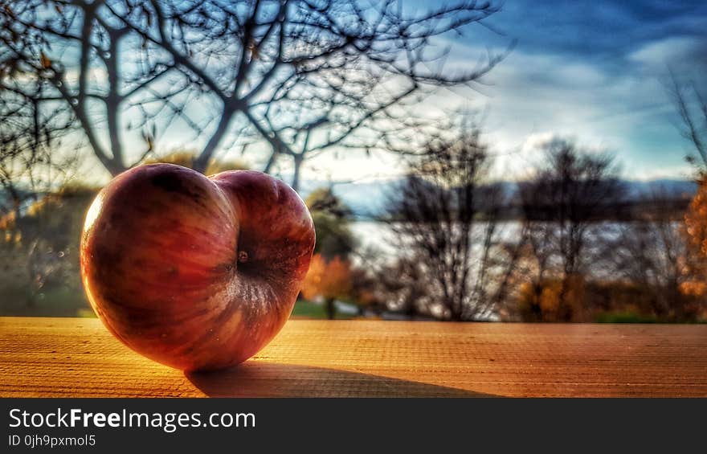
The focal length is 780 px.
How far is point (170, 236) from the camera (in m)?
0.27
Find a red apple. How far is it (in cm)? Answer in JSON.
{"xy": [195, 262], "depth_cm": 26.8}
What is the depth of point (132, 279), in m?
0.27
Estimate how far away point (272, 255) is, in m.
0.29
